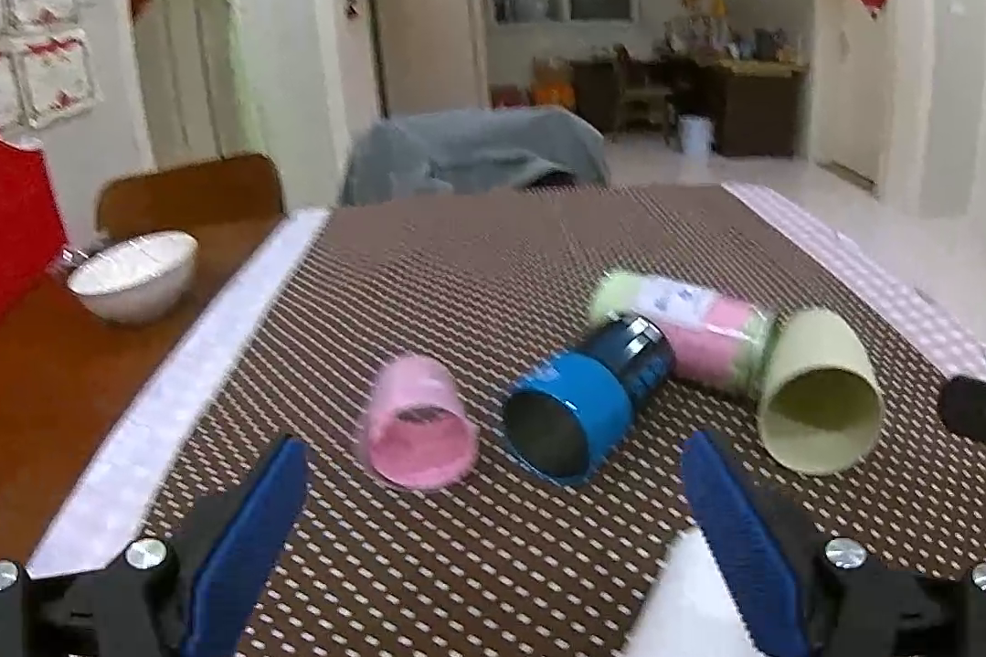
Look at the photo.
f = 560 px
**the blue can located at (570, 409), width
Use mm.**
62 millimeters.

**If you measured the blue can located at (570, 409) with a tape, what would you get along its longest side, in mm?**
122 millimeters.

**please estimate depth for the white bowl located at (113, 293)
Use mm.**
509 millimeters.

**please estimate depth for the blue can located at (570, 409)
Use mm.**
290 millimeters.

